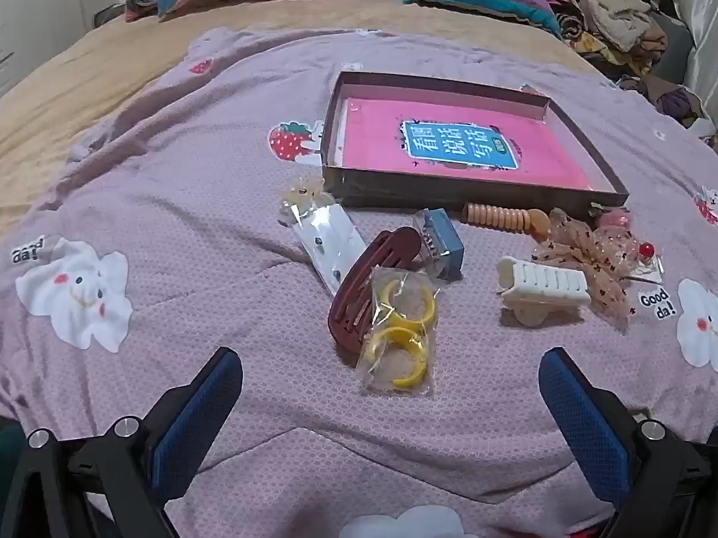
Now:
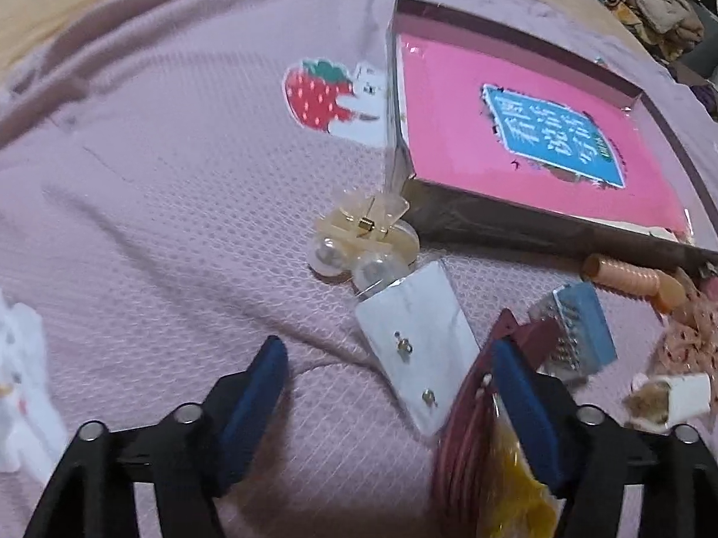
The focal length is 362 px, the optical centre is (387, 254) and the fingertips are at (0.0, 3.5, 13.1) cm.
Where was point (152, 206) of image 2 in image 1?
[194, 198]
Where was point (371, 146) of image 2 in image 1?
[319, 166]
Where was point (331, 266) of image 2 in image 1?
[288, 216]
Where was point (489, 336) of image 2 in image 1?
[373, 242]
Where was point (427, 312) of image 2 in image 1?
[333, 228]
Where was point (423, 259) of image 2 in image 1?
[334, 205]
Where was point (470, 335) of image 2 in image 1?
[361, 242]
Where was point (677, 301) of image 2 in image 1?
[548, 226]
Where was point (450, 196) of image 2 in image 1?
[347, 173]
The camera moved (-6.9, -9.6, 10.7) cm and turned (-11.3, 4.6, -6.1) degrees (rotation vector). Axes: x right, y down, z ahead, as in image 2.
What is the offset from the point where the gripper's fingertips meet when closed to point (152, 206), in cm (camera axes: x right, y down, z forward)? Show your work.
Match in image 1: (194, 198)
Lens distortion: too large to triangulate
Estimated depth: about 14.4 cm
Right of the camera: about -11.1 cm
Down from the camera: about -2.3 cm
Offset = (right, down, depth) - fingertips = (-11.1, -2.3, 14.4) - (0.0, 3.5, 13.1) = (-11.1, -5.8, 1.3) cm
Between the fingers? no
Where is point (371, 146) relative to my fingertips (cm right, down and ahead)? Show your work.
Match in image 1: (319, 166)
Lens distortion: small
Without the rotation = (319, 166) rotated by (11.3, -4.6, 6.1) degrees = (297, 74)
Disparity in x = 297 - 371 = -74 px
Pixels from centre = 297 - 387 = -90 px
Depth = (focal length * move right - pixels from centre * move ahead) / disparity = (362 * (-6.9) - (-90) * 10.7) / (-74) = (-2497.8 - (-963)) / (-74) = -1534.8 / (-74) = 20.7 cm
Right of the camera: about -0.9 cm
Down from the camera: about -6.4 cm
Offset = (right, down, depth) - fingertips = (-0.9, -6.4, 20.7) - (0.0, 3.5, 13.1) = (-0.9, -9.9, 7.6) cm
Between the fingers? no
